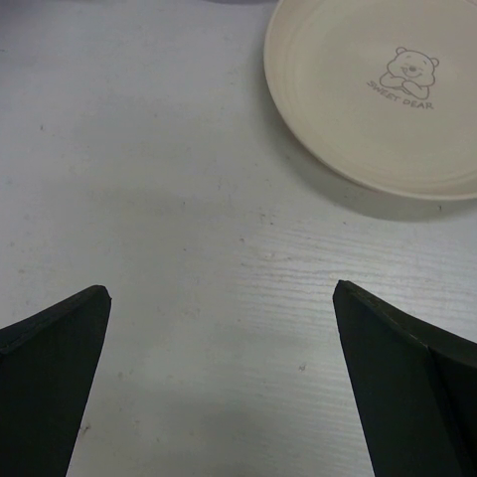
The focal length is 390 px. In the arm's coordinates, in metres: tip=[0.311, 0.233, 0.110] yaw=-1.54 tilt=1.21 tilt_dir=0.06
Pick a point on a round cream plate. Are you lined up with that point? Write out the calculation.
Round cream plate: at (418, 96)
Going straight down, the gripper lands at: (236, 322)
Offset right in the image ≈ 0.125 m
Offset up in the image ≈ 0.146 m
Image right, in the arm's axes = (cos(yaw), sin(yaw)) = (cos(-1.54), sin(-1.54)) = (0.031, -1.000)
Image up, in the arm's axes = (-sin(yaw), cos(yaw)) = (1.000, 0.031)
Move = offset right · image right + offset up · image up = 0.125 · (0.031, -1.000) + 0.146 · (1.000, 0.031) = (0.150, -0.120) m
Goal = tip + move = (0.311, 0.233) + (0.150, -0.120) = (0.461, 0.113) m
Length of the move = √(0.150² + (-0.120)²) = 0.192 m
Lined up (within 0.02 m)? 0.192 ≥ 0.02, so no
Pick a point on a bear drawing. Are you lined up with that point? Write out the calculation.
Bear drawing: at (409, 70)
Going straight down, the gripper lands at: (236, 322)
Offset right in the image ≈ 0.122 m
Offset up in the image ≈ 0.167 m
Image right, in the arm's axes = (cos(yaw), sin(yaw)) = (cos(-1.54), sin(-1.54)) = (0.031, -1.000)
Image up, in the arm's axes = (-sin(yaw), cos(yaw)) = (1.000, 0.031)
Move = offset right · image right + offset up · image up = 0.122 · (0.031, -1.000) + 0.167 · (1.000, 0.031) = (0.171, -0.117) m
Goal = tip + move = (0.311, 0.233) + (0.171, -0.117) = (0.482, 0.116) m
Length of the move = √(0.171² + (-0.117)²) = 0.207 m
Lined up (within 0.02 m)? 0.207 ≥ 0.02, so no
